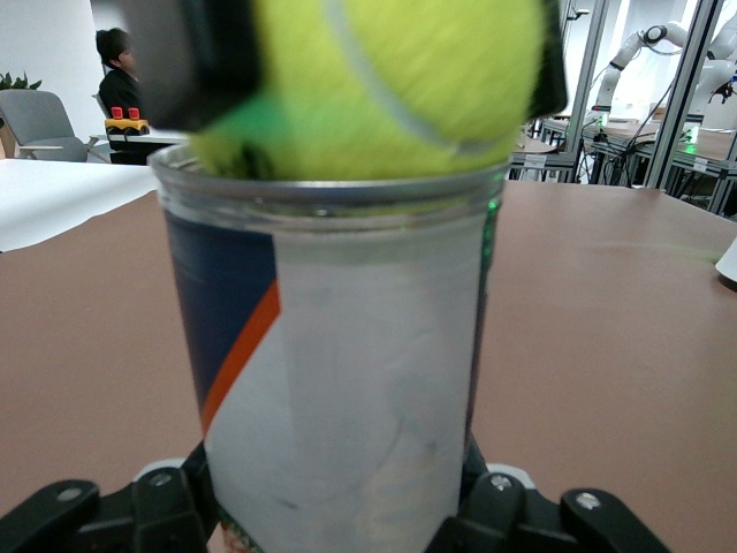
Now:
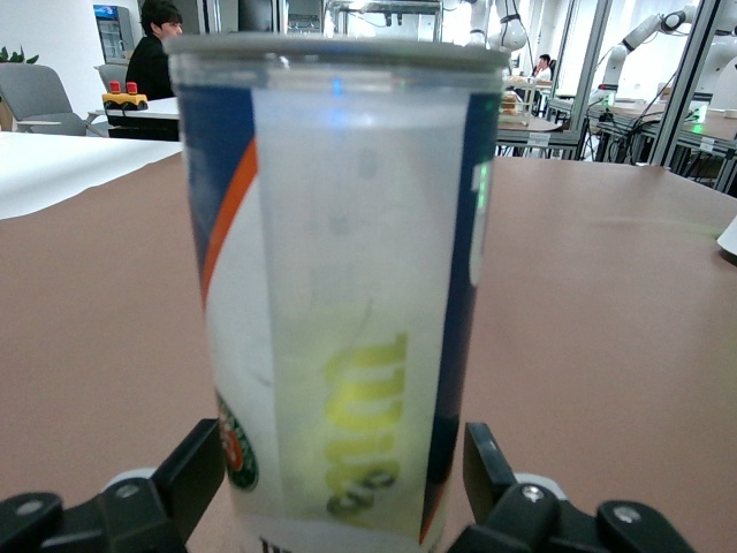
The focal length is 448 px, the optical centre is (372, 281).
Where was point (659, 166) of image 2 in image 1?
[654, 188]
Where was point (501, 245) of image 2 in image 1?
[502, 273]
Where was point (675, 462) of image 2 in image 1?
[684, 501]
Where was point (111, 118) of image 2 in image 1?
[113, 142]
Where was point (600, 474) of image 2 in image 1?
hidden
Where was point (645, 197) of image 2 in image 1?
[642, 220]
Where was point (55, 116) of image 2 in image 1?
[57, 141]
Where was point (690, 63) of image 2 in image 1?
[682, 86]
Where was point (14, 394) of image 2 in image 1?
[20, 437]
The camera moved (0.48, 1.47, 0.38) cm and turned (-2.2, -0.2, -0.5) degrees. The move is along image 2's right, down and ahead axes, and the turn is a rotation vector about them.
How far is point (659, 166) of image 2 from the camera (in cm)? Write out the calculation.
Same point in image 1: (654, 188)
Lens distortion: small
With the camera's turn undone = (654, 188) rotated by (2.2, 0.2, 0.5) degrees = (660, 172)
Disparity in y = 172 - 166 = 6 px, too small to triangulate
Estimated depth ≈ 110.9 cm
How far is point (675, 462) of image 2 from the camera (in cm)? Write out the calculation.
Same point in image 1: (684, 501)
Lens distortion: small
With the camera's turn undone = (684, 501) rotated by (2.2, 0.2, 0.5) degrees = (679, 483)
Disparity in y = 483 - 462 = 21 px
Pixels from centre = 483 - 281 = 202 px
Depth = (focal length · move down - pixels from centre · move ahead) / disparity = (448 · 1.47 - 202 · 0.38) / 21 = (658.56 - 76.76) / 21 = 581.8 / 21 = 27.7 cm
